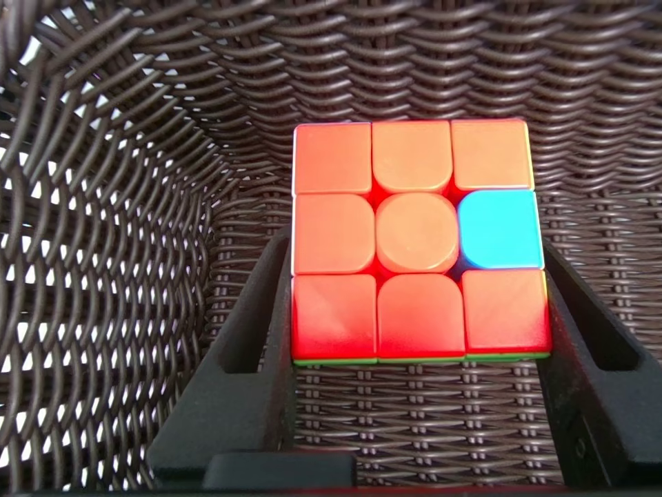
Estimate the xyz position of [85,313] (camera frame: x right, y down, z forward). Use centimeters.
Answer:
(-7.6, 2.0, 14.6)

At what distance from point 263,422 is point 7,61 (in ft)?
0.392

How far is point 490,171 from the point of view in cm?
10.8

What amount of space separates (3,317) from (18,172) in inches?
1.54

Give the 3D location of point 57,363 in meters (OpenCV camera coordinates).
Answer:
(-0.079, 0.033, 0.136)

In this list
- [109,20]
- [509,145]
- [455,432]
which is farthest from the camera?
[455,432]

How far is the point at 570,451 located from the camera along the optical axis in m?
0.087

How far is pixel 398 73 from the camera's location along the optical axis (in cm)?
14.0

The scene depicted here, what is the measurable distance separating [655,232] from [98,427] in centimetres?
22.3

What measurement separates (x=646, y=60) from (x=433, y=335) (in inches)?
4.19

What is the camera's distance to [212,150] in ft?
0.601

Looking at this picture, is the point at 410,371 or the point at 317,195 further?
the point at 410,371

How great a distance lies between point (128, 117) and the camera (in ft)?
0.509

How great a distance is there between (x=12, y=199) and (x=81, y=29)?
5.2 centimetres

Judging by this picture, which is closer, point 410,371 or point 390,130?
point 390,130

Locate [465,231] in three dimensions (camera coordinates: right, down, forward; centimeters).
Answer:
(3.2, -0.4, 10.4)

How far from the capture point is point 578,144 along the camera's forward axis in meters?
0.162

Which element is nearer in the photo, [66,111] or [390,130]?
[390,130]

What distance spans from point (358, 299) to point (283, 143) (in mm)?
97

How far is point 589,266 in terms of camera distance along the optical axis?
177 millimetres

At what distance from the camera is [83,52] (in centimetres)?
13.7

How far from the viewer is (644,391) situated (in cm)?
7.6

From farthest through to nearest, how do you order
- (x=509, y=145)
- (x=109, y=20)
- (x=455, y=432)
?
(x=455, y=432) > (x=109, y=20) > (x=509, y=145)
